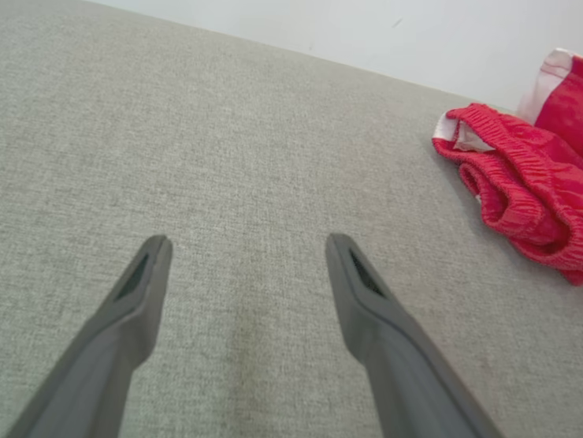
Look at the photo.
farther from lens, the surface at x=495, y=69 or the garment at x=547, y=206: The surface at x=495, y=69.
the surface at x=322, y=36 depth from viewpoint: 634 mm.
camera-to-surface at x=399, y=356 distance: 74 mm.
the surface at x=539, y=145 distance from viewpoint: 227 mm.
the surface at x=399, y=356 ↔ the surface at x=539, y=145 distance: 202 mm.
distance between the garment at x=547, y=206 and the surface at x=427, y=7: 526 mm.
real distance the surface at x=149, y=304 to the surface at x=495, y=69: 793 mm.
the surface at x=149, y=304 camera depth: 80 mm.
